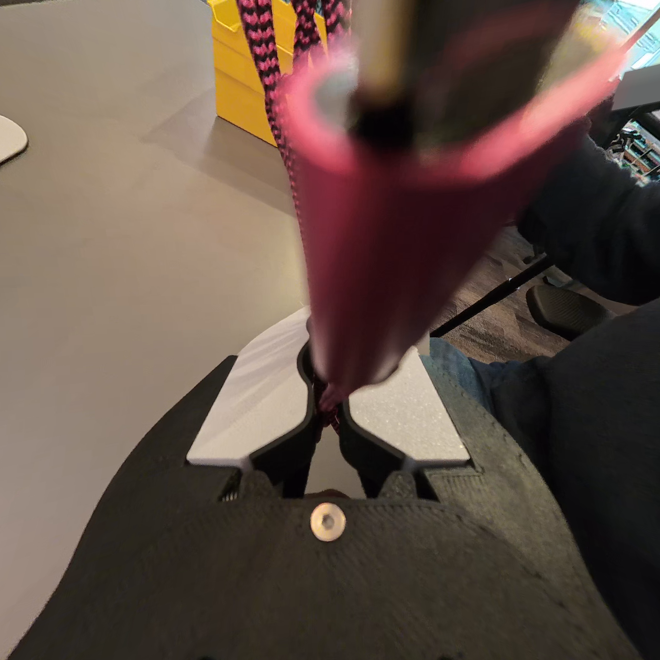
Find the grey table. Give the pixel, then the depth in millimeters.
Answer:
(107, 232), 227 millimeters

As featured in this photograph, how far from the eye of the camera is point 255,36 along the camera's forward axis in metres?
0.062

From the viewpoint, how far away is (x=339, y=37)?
2.39 inches

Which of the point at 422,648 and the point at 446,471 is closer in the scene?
the point at 422,648

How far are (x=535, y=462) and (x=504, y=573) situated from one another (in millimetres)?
277

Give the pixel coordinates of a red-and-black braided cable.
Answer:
(257, 39)

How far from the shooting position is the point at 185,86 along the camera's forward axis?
369 mm

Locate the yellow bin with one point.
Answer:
(243, 96)

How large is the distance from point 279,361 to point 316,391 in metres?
0.018

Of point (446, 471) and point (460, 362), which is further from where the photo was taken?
point (460, 362)

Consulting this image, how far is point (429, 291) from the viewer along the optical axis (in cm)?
4.3

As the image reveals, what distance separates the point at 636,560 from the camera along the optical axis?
0.183m

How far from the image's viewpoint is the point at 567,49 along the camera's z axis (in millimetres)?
34

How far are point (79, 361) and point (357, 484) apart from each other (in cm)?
20.8

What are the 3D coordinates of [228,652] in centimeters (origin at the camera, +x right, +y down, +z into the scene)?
(-1.3, 4.2, 3.6)

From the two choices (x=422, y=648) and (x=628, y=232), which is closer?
(x=422, y=648)

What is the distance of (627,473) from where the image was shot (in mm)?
200

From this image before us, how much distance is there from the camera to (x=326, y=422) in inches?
4.20

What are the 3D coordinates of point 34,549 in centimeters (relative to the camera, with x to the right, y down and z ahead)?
(-14.3, 10.7, 13.4)

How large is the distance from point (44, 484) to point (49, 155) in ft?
0.878
